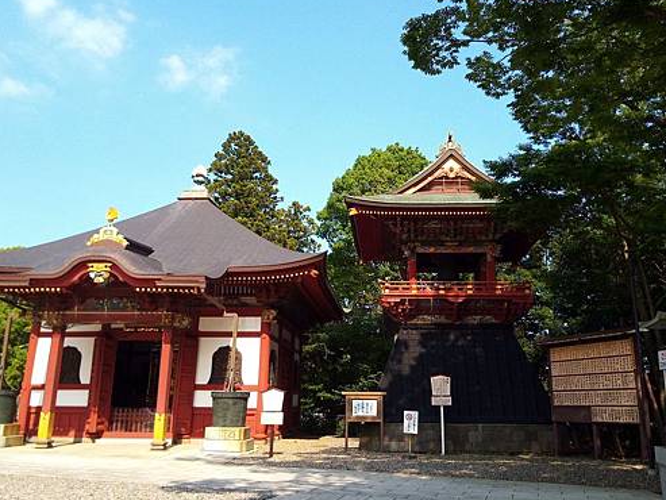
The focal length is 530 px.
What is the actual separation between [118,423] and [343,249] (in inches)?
630

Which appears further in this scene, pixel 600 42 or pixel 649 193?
pixel 649 193

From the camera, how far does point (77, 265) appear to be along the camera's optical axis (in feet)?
49.0

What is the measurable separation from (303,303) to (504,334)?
24.4 ft

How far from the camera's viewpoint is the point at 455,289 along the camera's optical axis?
17.6 metres

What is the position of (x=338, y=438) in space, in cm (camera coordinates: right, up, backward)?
(24, -759, -2153)

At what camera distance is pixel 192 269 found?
16072mm

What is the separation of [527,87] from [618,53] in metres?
1.89

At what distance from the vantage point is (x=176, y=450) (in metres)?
14.3

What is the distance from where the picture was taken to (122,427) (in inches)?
658

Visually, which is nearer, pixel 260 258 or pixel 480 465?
pixel 480 465

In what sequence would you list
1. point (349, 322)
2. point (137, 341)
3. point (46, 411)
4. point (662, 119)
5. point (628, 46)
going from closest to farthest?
point (628, 46), point (662, 119), point (46, 411), point (137, 341), point (349, 322)

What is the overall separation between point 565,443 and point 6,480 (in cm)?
1375

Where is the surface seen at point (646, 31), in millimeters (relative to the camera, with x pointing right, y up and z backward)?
(3809, 2651, -6258)

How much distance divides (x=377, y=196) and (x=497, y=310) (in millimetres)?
5662

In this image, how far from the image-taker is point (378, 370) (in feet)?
87.2

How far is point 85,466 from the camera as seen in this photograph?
11.0m

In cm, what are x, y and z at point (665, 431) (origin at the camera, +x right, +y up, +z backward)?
(693, -379, -1080)

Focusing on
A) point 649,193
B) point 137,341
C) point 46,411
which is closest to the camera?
point 649,193

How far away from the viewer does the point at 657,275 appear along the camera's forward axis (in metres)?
18.5

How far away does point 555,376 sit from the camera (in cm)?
1518

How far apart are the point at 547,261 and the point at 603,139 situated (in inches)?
786

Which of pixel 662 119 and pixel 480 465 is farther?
pixel 480 465
